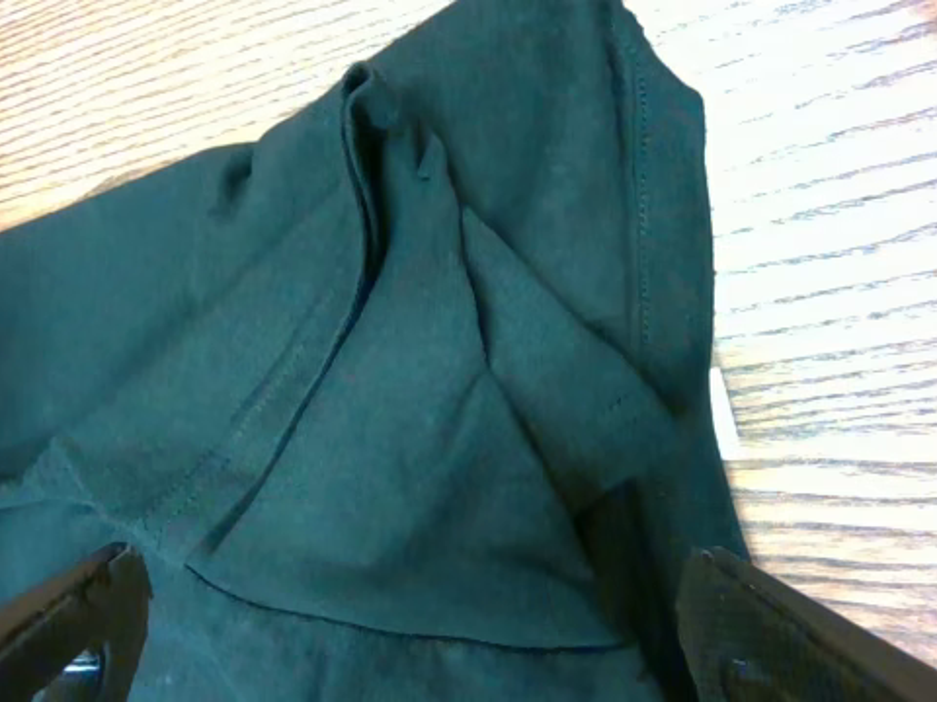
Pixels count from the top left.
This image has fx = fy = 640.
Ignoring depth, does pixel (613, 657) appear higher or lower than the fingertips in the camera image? Lower
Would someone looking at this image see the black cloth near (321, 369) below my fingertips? No
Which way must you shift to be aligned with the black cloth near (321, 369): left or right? Left
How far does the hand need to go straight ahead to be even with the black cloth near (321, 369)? 9.5 centimetres
